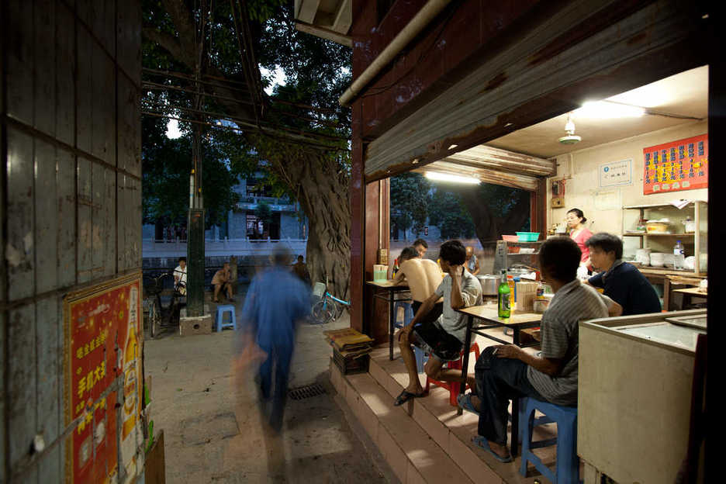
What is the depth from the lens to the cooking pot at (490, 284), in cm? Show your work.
Opposite edges: (476, 276), (500, 276)
Actual size across the view ≈ 31.4 cm
Apparent size = 500 - 476 = 24 px
Focal length ≈ 340 px
Distance = focal length · actual size / apparent size = 340 · 31.4 / 24 = 444.8 cm
